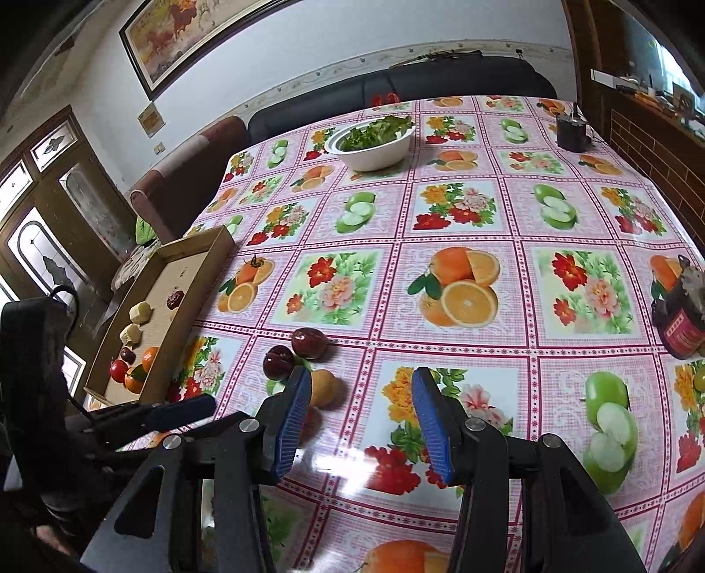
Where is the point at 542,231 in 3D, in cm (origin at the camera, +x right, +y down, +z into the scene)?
(18.7, -7.4, 22.6)

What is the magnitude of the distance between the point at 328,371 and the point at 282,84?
195.5 centimetres

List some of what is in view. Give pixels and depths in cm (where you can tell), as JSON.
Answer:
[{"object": "yellow-brown fruit", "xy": [326, 388], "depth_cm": 18.1}, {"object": "small black cup", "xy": [571, 132]}, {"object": "black sofa", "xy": [398, 89], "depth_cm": 107.3}, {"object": "dark jar", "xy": [681, 321]}]

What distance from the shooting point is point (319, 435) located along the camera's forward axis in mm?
176

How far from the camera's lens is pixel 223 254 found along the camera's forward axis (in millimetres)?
364

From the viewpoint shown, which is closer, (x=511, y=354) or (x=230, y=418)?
(x=230, y=418)

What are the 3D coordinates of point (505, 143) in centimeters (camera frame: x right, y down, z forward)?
(25.0, -27.5, 35.8)

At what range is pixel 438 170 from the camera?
34.4 cm

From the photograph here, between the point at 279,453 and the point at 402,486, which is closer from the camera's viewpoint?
the point at 279,453

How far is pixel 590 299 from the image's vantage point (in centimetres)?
16.7

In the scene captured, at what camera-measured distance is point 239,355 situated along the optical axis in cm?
24.7

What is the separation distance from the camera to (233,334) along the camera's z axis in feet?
0.883

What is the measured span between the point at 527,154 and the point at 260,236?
17.41 inches

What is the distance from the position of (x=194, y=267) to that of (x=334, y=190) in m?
0.260

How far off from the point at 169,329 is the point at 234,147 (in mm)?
1774

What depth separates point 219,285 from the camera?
33.6 centimetres

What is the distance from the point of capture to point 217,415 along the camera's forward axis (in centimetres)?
20.9

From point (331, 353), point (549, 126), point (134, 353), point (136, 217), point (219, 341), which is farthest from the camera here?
point (136, 217)
